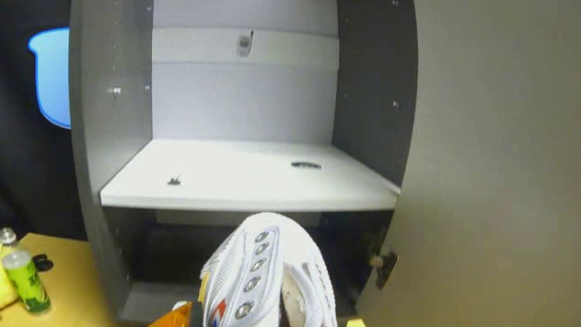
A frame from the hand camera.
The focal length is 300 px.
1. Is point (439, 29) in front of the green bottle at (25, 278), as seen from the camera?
yes
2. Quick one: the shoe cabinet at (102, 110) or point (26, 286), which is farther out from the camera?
point (26, 286)
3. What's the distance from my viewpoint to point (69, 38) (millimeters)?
201
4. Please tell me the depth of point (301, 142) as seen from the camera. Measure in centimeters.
57.6
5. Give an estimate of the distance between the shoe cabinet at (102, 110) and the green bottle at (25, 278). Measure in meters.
0.364
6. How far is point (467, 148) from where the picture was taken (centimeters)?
23.4
